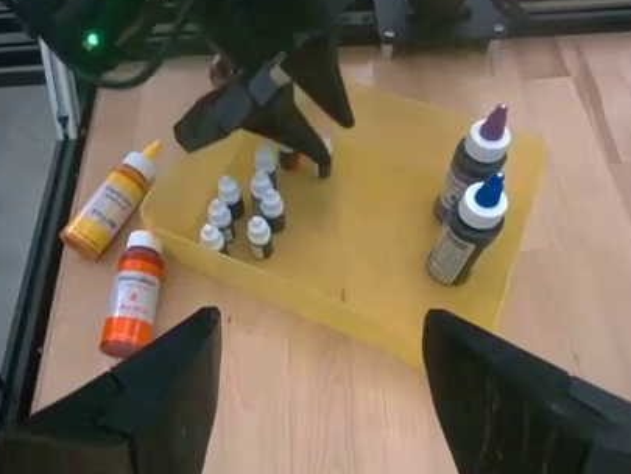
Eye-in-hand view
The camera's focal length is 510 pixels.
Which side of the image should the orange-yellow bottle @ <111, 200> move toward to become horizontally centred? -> Right
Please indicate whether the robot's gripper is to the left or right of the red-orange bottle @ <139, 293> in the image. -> Right
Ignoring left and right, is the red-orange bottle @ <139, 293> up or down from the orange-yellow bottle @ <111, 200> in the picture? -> Down
